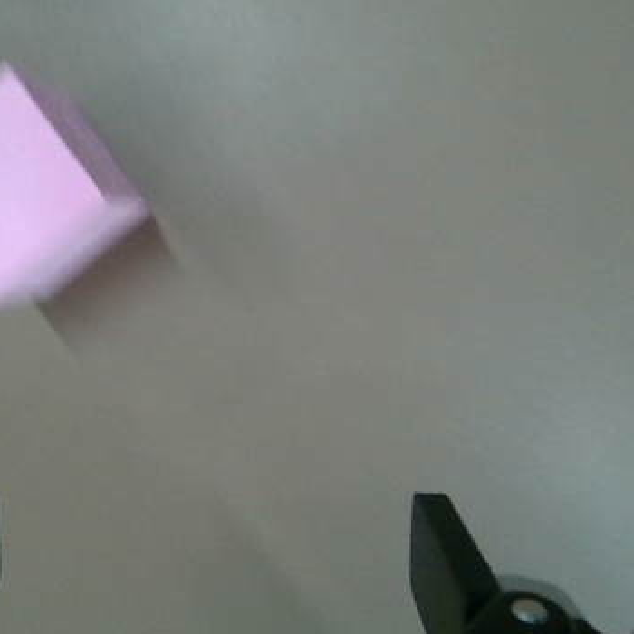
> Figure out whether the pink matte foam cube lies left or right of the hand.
left
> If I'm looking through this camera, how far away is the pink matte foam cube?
about 25.0 cm
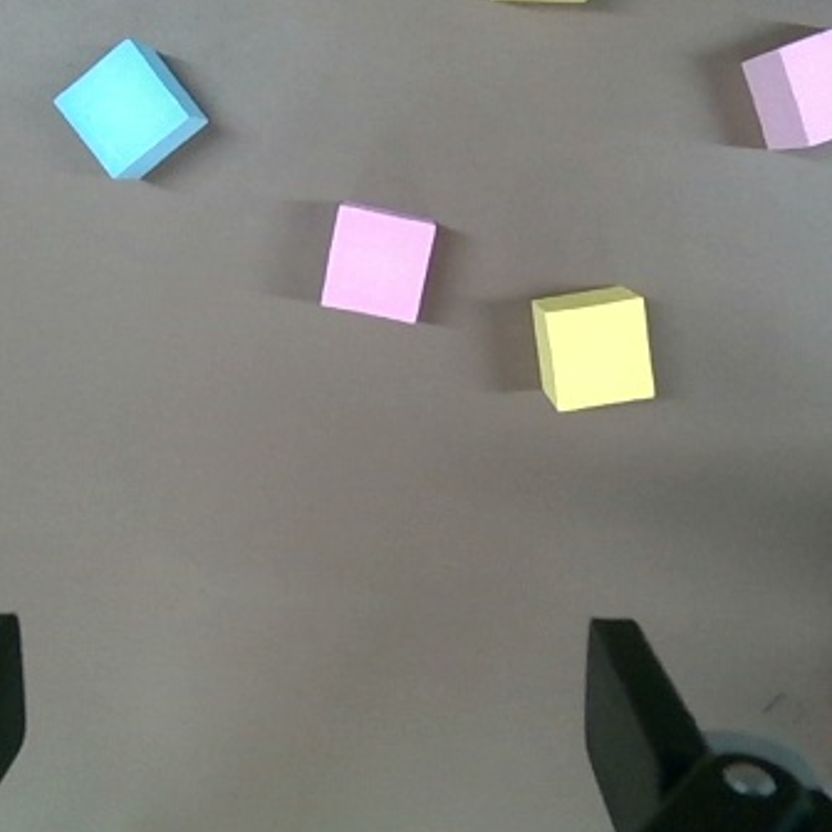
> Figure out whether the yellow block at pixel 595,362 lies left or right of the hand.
right
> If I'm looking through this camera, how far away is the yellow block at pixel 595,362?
about 58.5 cm
